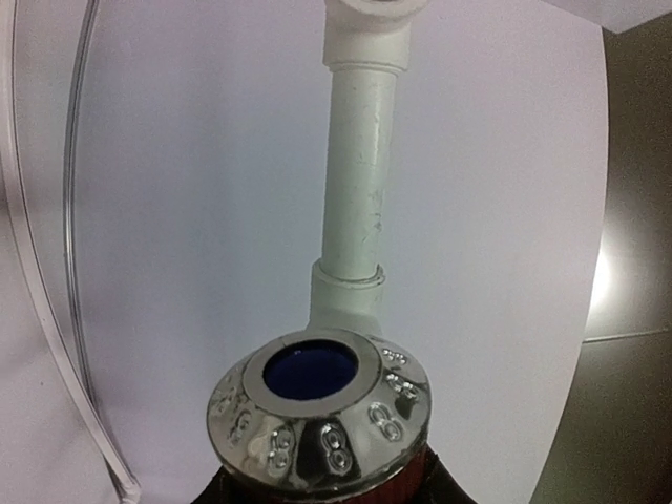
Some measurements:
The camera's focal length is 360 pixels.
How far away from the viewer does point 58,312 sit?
433 millimetres
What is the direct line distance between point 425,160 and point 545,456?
706 millimetres
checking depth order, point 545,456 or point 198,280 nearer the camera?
point 198,280
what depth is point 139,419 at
554 millimetres
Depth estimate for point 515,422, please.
605 millimetres
